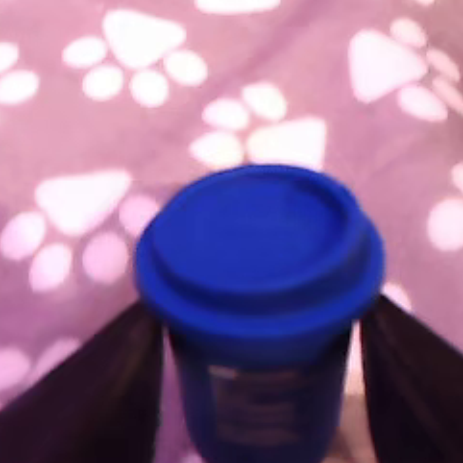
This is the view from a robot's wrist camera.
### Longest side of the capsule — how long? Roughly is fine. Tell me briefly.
I'd put the capsule at 5 cm.

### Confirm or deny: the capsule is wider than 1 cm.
yes

